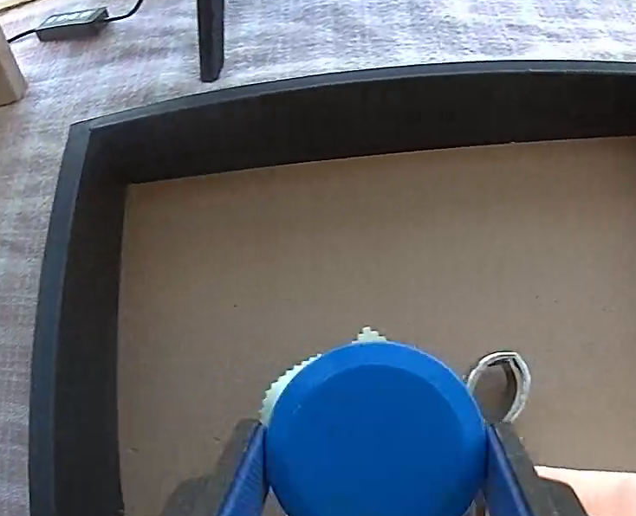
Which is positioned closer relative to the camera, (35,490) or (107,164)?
(35,490)

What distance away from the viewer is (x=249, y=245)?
24.9 cm

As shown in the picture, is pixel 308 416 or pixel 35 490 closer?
pixel 308 416

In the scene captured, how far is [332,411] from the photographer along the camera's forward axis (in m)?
0.109

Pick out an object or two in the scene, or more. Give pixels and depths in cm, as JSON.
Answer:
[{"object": "black tray", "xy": [79, 272], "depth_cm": 21.5}, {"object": "blue lid", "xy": [373, 449], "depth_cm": 10.6}]

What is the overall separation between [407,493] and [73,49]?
1.220ft

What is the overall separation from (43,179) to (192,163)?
4.14 inches

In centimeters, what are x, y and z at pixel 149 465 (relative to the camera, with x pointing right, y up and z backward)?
(-7.4, -8.7, -20.9)

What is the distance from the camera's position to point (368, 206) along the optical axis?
251mm

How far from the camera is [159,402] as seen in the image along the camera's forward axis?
0.725 ft

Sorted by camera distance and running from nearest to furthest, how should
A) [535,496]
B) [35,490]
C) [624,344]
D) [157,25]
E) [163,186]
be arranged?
[535,496] < [35,490] < [624,344] < [163,186] < [157,25]

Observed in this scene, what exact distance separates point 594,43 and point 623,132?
3.23 inches

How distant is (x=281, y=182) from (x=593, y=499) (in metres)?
0.197

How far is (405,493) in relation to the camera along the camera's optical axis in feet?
0.341

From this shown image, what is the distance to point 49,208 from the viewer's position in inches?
10.98

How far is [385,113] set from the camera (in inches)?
9.58

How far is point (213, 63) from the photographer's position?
29.9 centimetres

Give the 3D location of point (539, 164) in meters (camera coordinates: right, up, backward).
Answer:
(0.111, 0.049, -0.252)
